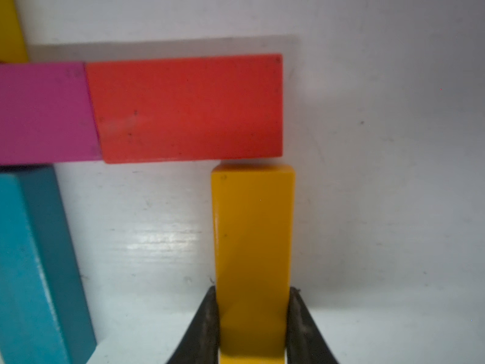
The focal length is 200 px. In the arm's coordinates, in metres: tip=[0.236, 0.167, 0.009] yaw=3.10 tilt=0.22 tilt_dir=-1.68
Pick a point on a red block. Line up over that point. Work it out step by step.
Red block: pixel (182, 108)
Spot straight below the gripper: (259, 300)
Gap right in the image ≈ -0.027 m
Gap up in the image ≈ 0.077 m
Image right, in the arm's axes = (cos(yaw), sin(yaw)) = (cos(3.10), sin(3.10)) = (-0.999, 0.042)
Image up, in the arm's axes = (-sin(yaw), cos(yaw)) = (-0.042, -0.999)
Move = gap right · image right + gap up · image up = -0.027 · (-0.999, 0.042) + 0.077 · (-0.042, -0.999) = (0.024, -0.078) m
Goal = tip + move = (0.236, 0.167) + (0.024, -0.078) = (0.260, 0.089) m
Length of the move = √(0.024² + (-0.078)²) = 0.082 m
Lined up already (within 0.02 m)? 0.082 ≥ 0.02, so no
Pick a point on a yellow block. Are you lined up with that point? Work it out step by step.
Yellow block: pixel (239, 255)
Spot straight below the gripper: (259, 300)
Gap right in the image ≈ -0.008 m
Gap up in the image ≈ 0.029 m
Image right, in the arm's axes = (cos(yaw), sin(yaw)) = (cos(3.10), sin(3.10)) = (-0.999, 0.042)
Image up, in the arm's axes = (-sin(yaw), cos(yaw)) = (-0.042, -0.999)
Move = gap right · image right + gap up · image up = -0.008 · (-0.999, 0.042) + 0.029 · (-0.042, -0.999) = (0.007, -0.029) m
Goal = tip + move = (0.236, 0.167) + (0.007, -0.029) = (0.243, 0.138) m
Length of the move = √(0.007² + (-0.029)²) = 0.030 m
Lined up (within 0.02 m)? 0.030 ≥ 0.02, so no
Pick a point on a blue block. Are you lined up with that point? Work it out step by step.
Blue block: pixel (14, 241)
Spot straight below the gripper: (259, 300)
Gap right in the image ≈ -0.093 m
Gap up in the image ≈ 0.032 m
Image right, in the arm's axes = (cos(yaw), sin(yaw)) = (cos(3.10), sin(3.10)) = (-0.999, 0.042)
Image up, in the arm's axes = (-sin(yaw), cos(yaw)) = (-0.042, -0.999)
Move = gap right · image right + gap up · image up = -0.093 · (-0.999, 0.042) + 0.032 · (-0.042, -0.999) = (0.092, -0.036) m
Goal = tip + move = (0.236, 0.167) + (0.092, -0.036) = (0.328, 0.131) m
Length of the move = √(0.092² + (-0.036)²) = 0.099 m
Lined up (within 0.02 m)? 0.099 ≥ 0.02, so no
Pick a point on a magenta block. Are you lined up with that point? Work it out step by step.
Magenta block: pixel (24, 110)
Spot straight below the gripper: (259, 300)
Gap right in the image ≈ -0.077 m
Gap up in the image ≈ 0.076 m
Image right, in the arm's axes = (cos(yaw), sin(yaw)) = (cos(3.10), sin(3.10)) = (-0.999, 0.042)
Image up, in the arm's axes = (-sin(yaw), cos(yaw)) = (-0.042, -0.999)
Move = gap right · image right + gap up · image up = -0.077 · (-0.999, 0.042) + 0.076 · (-0.042, -0.999) = (0.074, -0.079) m
Goal = tip + move = (0.236, 0.167) + (0.074, -0.079) = (0.310, 0.088) m
Length of the move = √(0.074² + (-0.079)²) = 0.108 m
Lined up (within 0.02 m)? 0.108 ≥ 0.02, so no
